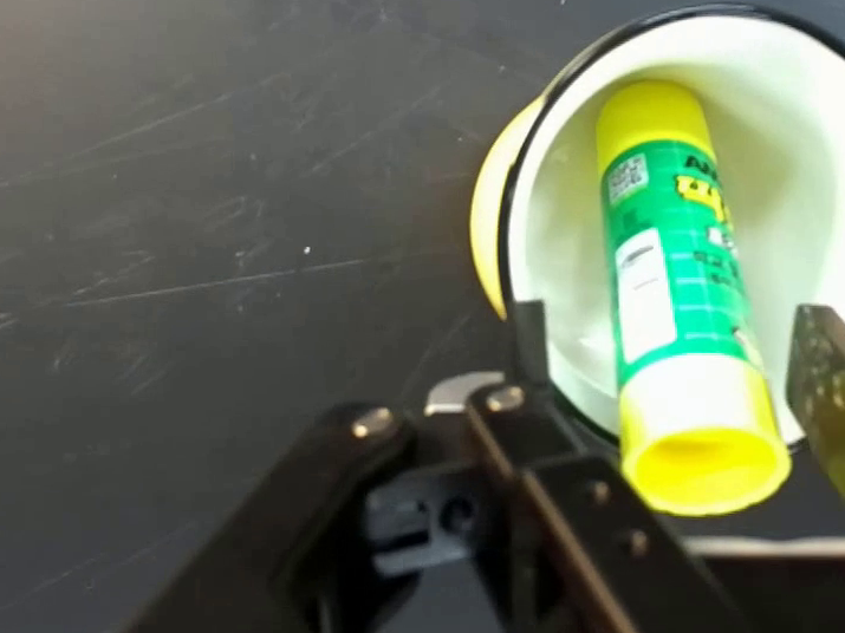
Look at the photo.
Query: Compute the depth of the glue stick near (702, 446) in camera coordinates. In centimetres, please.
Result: 15.2 cm
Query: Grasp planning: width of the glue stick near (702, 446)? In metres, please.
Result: 0.027 m
